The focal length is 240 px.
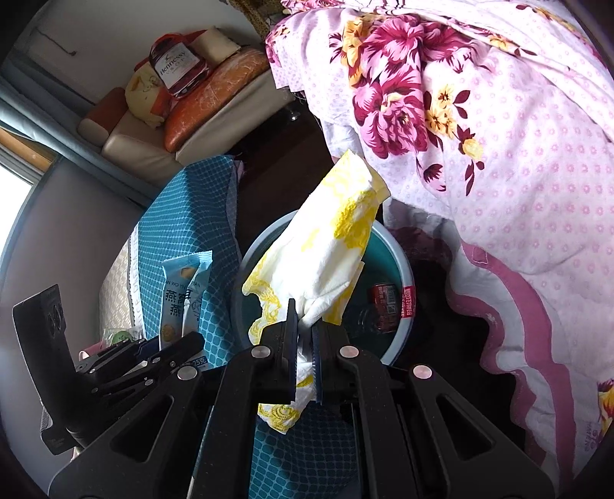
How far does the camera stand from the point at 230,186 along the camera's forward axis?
517 millimetres

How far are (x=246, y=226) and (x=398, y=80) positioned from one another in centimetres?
95.2

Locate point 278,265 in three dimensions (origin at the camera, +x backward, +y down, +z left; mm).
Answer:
(-121, 9, 13)

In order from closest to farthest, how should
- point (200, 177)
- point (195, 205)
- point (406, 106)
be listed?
point (406, 106) → point (195, 205) → point (200, 177)

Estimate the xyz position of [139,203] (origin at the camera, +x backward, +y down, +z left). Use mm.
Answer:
(-1010, -234, 862)

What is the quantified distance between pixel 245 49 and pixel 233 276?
129.2 cm

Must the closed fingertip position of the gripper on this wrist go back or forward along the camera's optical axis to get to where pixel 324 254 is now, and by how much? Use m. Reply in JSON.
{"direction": "back", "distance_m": 0.025}

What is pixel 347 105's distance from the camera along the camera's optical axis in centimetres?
31.2

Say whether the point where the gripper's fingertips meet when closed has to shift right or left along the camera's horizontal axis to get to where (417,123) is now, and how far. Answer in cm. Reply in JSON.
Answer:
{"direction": "right", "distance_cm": 10.4}

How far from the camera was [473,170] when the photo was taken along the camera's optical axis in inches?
5.75

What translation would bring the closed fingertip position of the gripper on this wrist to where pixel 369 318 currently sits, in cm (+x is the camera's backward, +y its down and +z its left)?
(-27.5, 9.1, -12.0)

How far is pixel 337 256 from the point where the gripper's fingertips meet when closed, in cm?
4.2

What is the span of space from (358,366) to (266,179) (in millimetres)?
1105

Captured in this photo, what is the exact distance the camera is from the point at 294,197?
0.979 metres

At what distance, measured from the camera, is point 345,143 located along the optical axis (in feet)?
1.342

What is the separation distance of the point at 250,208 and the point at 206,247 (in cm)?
78.1

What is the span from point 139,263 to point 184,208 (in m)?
0.174

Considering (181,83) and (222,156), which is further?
(181,83)

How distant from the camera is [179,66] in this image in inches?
33.56

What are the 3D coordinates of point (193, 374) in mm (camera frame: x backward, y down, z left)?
(-62, 41, 35)

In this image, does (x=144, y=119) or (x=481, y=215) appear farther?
(x=144, y=119)

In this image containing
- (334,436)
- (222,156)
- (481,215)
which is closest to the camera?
(481,215)

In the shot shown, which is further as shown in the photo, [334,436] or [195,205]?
[195,205]

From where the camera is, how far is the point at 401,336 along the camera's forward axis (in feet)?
0.660

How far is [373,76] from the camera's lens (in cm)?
20.4

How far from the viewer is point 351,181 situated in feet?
0.363

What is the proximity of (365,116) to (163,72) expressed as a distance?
132.4cm
